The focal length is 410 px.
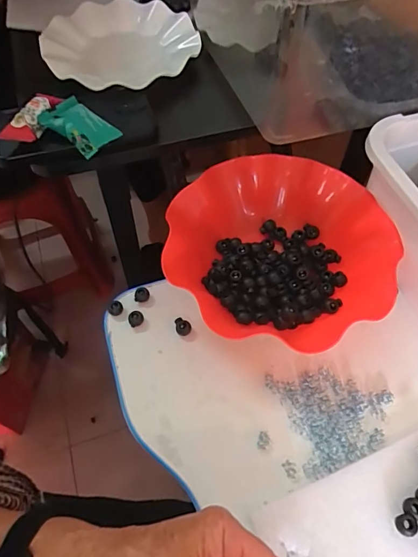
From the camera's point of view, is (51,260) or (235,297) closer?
(235,297)

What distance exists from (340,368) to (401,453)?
0.280 ft

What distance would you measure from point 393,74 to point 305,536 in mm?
467

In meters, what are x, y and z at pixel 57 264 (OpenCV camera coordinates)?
(-0.481, -0.046, 1.292)

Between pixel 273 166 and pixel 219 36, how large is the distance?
22.1 centimetres

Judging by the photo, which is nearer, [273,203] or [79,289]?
[273,203]

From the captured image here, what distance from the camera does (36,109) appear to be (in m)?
0.41

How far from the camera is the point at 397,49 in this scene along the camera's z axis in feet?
1.58

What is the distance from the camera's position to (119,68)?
1.785 ft

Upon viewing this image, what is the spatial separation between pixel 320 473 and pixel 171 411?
0.456 ft

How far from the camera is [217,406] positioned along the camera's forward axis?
388mm

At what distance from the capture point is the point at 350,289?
424 mm

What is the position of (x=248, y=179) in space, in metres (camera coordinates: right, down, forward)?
(0.046, -0.116, 0.480)

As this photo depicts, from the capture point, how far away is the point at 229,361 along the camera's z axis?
41.2 cm

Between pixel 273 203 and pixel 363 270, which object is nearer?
pixel 363 270

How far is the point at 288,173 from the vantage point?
0.47m

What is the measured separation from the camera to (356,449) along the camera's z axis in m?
0.36

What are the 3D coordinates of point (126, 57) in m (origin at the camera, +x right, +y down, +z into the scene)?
(-0.109, -0.291, 0.533)

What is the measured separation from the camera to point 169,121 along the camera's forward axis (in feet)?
1.47

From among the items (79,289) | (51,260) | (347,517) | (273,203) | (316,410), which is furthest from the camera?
(51,260)

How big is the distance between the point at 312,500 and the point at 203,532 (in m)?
0.12

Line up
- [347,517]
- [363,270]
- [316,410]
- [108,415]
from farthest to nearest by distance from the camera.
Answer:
[108,415] > [363,270] > [316,410] > [347,517]

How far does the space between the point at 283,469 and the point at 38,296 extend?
854 mm
